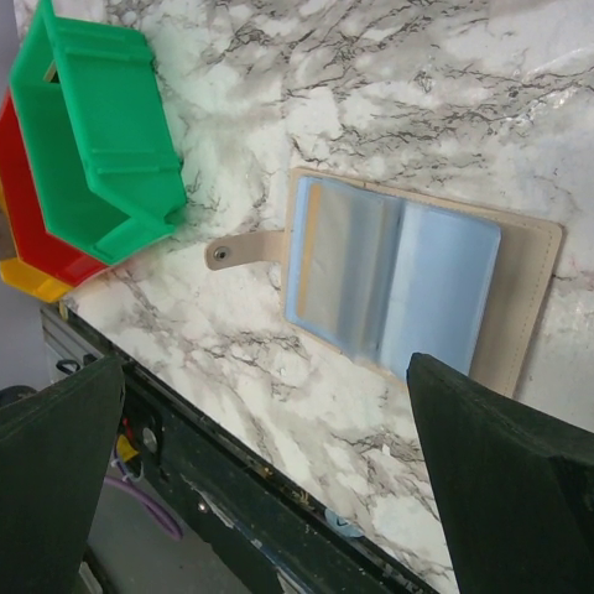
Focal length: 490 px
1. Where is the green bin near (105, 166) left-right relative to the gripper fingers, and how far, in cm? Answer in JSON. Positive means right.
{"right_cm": -11.8}
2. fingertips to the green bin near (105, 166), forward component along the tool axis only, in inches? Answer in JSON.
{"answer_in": 8.4}
